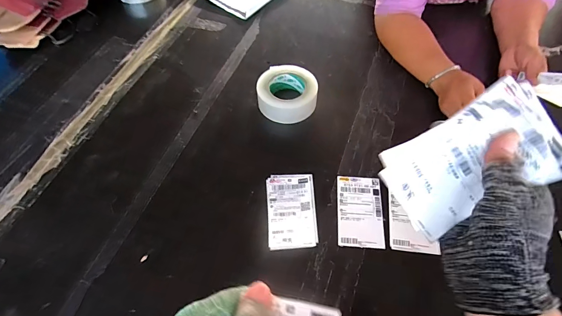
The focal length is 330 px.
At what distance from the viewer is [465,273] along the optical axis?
0.787 feet

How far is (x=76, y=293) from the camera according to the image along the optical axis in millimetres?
510

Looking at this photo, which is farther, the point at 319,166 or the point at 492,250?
the point at 319,166

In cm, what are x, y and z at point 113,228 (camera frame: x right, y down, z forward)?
(-29.1, 12.2, 56.9)

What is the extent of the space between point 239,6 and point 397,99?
0.507 metres

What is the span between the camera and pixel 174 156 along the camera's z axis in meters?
0.648

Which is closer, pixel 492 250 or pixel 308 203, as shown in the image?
pixel 492 250

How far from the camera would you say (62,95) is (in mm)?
749

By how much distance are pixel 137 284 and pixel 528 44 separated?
0.907 m

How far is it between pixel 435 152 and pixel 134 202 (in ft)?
1.711

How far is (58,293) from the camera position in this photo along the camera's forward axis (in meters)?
0.508

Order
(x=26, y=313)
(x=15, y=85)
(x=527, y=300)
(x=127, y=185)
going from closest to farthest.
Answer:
(x=527, y=300)
(x=26, y=313)
(x=127, y=185)
(x=15, y=85)

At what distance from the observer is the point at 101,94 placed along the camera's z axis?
740 millimetres

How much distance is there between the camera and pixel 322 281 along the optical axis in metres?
0.520

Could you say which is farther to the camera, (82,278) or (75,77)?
(75,77)

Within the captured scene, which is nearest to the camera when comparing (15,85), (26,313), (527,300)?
(527,300)

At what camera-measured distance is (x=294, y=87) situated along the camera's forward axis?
73.5cm

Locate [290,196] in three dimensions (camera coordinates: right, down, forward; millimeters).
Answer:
(17, 71, 602)

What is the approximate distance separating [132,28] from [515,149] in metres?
0.999

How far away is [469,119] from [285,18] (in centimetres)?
72.6

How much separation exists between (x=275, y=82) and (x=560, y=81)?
58.1cm

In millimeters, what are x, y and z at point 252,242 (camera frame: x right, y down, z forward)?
(-48, 143, 550)

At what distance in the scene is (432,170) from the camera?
26.5cm
